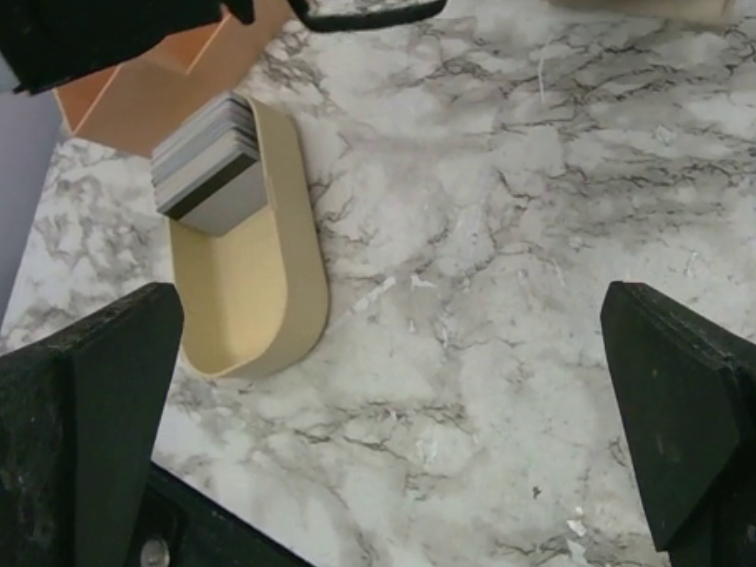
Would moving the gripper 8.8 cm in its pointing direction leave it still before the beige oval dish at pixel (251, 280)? Yes.
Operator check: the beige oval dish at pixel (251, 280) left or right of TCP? Going by the photo, left.
